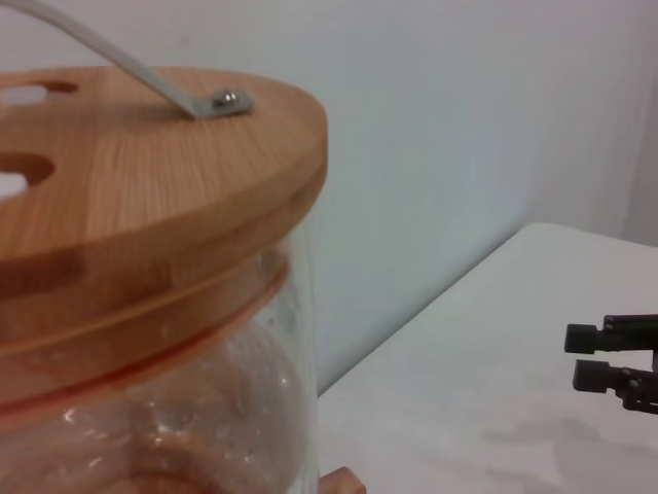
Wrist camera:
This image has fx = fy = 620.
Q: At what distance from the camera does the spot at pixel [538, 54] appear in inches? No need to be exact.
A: 27 in
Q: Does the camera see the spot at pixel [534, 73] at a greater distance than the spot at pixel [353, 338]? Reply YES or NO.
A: YES
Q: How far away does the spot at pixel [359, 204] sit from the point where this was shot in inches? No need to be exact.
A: 20 in
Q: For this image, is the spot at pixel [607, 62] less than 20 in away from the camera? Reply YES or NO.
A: NO
